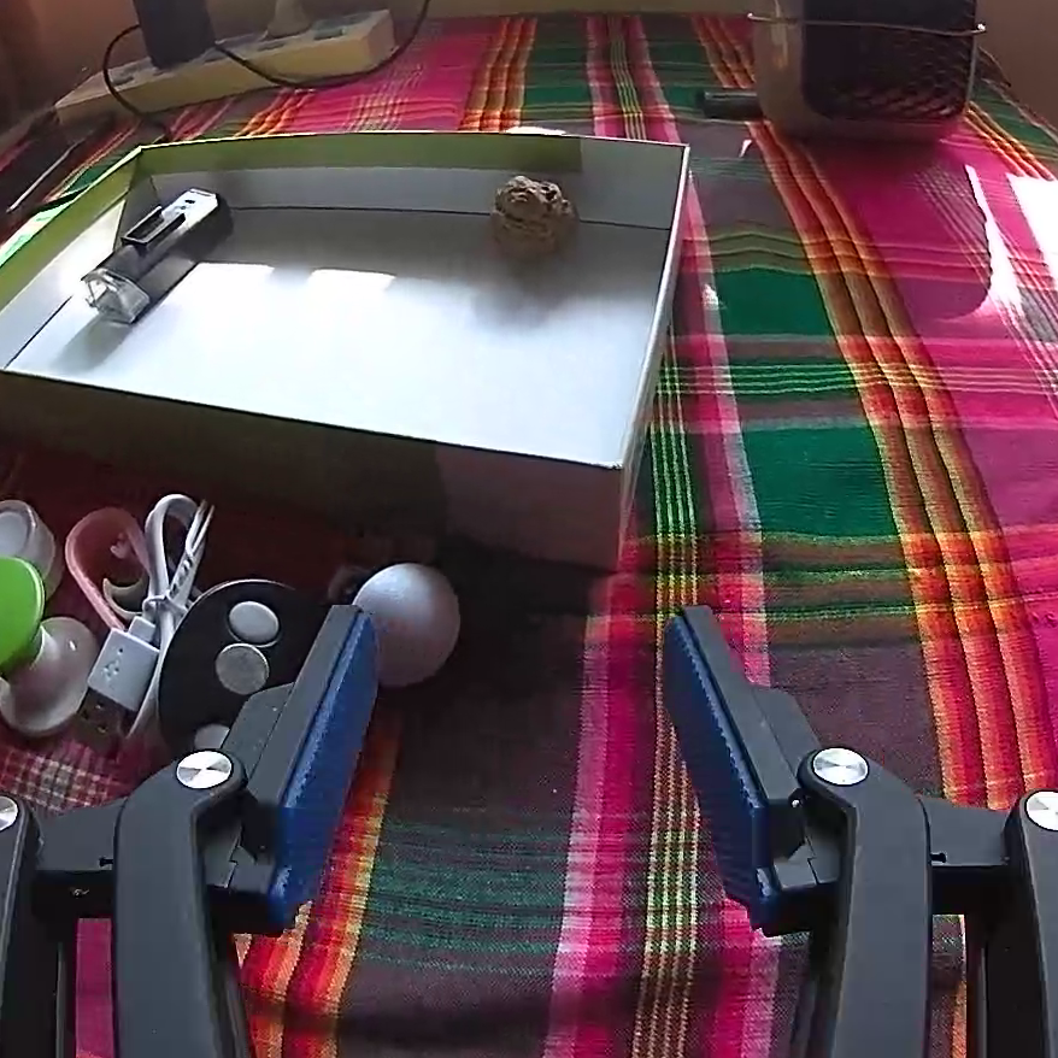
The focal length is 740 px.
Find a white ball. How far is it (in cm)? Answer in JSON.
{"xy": [411, 615], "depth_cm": 13.9}
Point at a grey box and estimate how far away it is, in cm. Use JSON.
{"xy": [327, 380], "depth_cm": 21.9}
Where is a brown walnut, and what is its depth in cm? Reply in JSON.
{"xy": [534, 213], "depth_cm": 23.6}
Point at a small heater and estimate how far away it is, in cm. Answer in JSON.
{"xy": [869, 6], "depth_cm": 25.6}
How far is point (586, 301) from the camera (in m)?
0.233
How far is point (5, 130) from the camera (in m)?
0.517
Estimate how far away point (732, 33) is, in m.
0.452
